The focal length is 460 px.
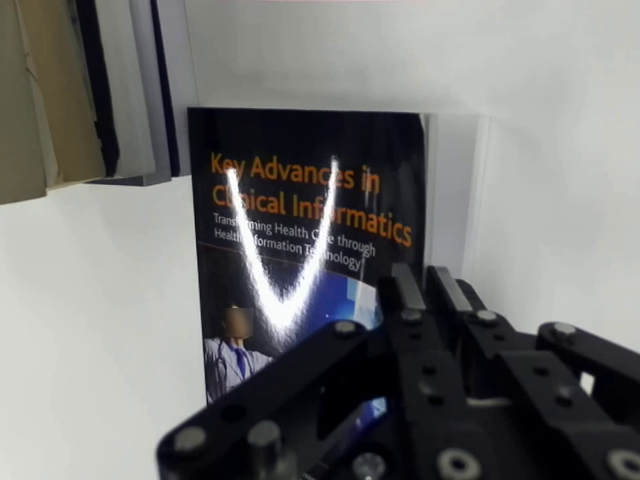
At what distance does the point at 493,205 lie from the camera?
0.613 ft

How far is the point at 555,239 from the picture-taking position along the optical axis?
7.02 inches

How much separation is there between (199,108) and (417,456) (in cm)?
21.4

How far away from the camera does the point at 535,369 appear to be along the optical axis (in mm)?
96

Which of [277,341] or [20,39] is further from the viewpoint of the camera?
[277,341]

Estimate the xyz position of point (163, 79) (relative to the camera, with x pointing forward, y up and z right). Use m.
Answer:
(0.244, 0.085, -0.083)

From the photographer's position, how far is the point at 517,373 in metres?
0.09

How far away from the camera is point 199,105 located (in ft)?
0.83

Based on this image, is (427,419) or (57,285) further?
(57,285)

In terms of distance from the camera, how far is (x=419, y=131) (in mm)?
183

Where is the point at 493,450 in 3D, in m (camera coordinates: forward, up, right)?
(0.073, -0.034, 0.028)

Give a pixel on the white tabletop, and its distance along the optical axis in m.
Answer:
(617,201), 0.164 m

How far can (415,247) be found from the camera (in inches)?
7.65

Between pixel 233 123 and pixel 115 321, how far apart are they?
0.20 meters

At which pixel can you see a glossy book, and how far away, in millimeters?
(291, 233), 229 millimeters

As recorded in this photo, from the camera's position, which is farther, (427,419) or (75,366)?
(75,366)

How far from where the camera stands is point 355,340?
4.54 inches

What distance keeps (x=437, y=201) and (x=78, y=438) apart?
397 millimetres

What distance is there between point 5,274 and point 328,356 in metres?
0.41
